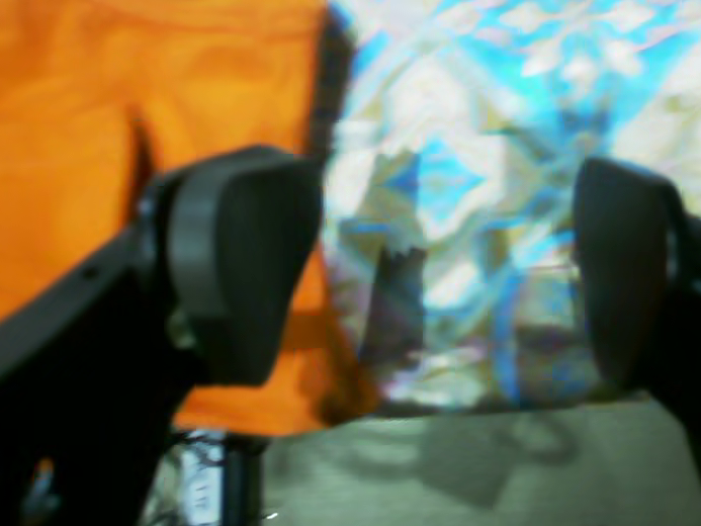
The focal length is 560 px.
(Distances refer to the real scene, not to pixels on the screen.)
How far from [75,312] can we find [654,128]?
217 mm

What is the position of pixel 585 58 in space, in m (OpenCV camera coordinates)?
(0.095, -0.083, 0.209)

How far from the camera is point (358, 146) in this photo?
8.58 inches

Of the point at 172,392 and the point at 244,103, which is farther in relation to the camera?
the point at 244,103

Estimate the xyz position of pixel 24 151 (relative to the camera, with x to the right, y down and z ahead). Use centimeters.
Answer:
(-10.9, -3.8, 20.1)

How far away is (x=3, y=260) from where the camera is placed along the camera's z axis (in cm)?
20.1

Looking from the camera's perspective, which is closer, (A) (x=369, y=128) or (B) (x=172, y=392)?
(B) (x=172, y=392)

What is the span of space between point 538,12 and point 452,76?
0.144 ft

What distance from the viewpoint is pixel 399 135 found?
217 mm

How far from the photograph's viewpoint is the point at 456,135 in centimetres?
21.5

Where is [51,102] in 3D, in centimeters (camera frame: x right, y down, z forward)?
(-10.1, -5.5, 20.1)

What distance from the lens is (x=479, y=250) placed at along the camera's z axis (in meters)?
0.21

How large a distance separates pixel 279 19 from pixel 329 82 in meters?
0.04

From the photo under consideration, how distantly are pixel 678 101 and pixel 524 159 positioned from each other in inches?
2.70

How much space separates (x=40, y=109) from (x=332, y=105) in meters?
0.10

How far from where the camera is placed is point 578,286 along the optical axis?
213mm

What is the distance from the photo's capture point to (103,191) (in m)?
0.19

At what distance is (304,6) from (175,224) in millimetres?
127

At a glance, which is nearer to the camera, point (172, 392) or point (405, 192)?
point (172, 392)

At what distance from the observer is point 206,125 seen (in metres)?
0.19

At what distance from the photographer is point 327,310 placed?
0.21 m
